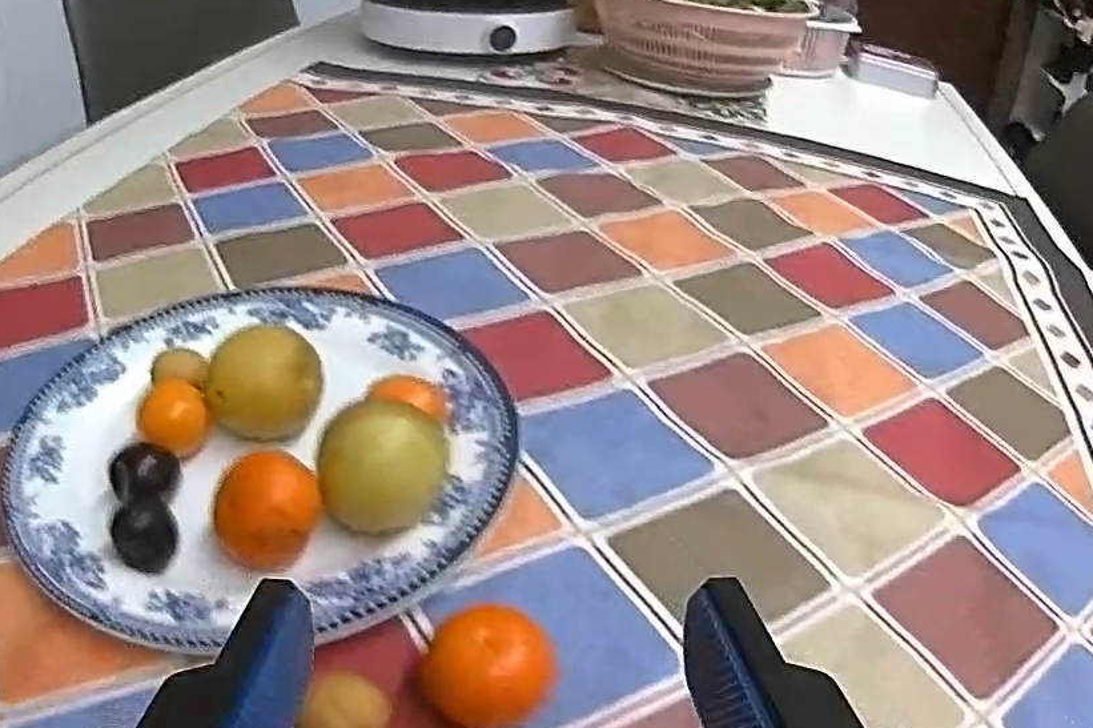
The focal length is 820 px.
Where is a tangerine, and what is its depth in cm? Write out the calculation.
Position in the image: (489, 670)
Endpoints: (431, 639), (546, 696)
Apparent span = √((546 - 431)² + (696 - 639)²) = 128 px
Real span ≈ 3.8 cm
Depth = focal length · real span / apparent span = 820 · 3.8 / 128 = 24.3 cm
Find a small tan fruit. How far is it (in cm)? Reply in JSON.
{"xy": [341, 718], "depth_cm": 22.1}
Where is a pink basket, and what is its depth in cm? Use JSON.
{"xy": [719, 51], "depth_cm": 73.4}
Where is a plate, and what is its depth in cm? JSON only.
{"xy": [356, 579], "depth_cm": 27.6}
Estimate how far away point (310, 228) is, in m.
0.507
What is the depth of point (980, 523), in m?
0.324
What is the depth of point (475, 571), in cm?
29.6
